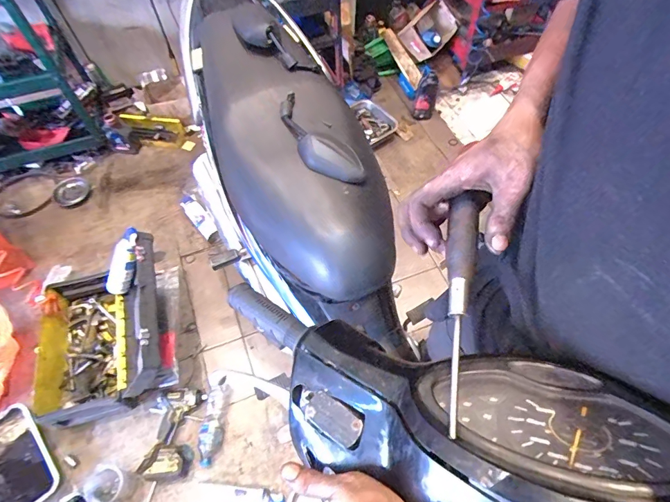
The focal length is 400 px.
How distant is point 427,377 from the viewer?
326mm

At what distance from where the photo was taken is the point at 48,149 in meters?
2.315

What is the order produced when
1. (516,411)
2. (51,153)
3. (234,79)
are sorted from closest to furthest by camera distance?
(516,411), (234,79), (51,153)

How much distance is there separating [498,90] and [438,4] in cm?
54.9

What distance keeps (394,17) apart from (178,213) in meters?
1.567

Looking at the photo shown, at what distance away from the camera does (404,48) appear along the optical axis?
6.774 feet

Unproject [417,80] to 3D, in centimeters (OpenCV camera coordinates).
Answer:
(43.1, -89.6, 208.0)

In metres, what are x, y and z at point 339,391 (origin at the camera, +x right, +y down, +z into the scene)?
(0.004, 0.119, 0.333)

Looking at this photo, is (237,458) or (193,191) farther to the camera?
(193,191)

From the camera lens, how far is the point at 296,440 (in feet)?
1.183

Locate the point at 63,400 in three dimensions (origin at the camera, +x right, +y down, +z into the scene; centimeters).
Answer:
(-90.3, 49.6, 131.7)

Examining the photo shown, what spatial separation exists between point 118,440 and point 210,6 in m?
1.305

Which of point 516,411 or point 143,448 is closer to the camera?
point 516,411

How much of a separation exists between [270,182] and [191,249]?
3.651 feet

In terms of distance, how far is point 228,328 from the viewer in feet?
4.810

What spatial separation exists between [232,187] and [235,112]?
0.185 m

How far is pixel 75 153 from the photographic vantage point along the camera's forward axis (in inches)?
89.35

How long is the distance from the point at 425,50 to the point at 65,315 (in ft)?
6.693

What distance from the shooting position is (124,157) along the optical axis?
2206mm

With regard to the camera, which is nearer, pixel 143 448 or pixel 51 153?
pixel 143 448

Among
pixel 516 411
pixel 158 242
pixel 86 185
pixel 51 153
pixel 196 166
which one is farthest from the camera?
pixel 51 153

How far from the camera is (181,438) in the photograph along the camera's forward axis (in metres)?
1.285

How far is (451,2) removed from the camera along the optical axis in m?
2.029
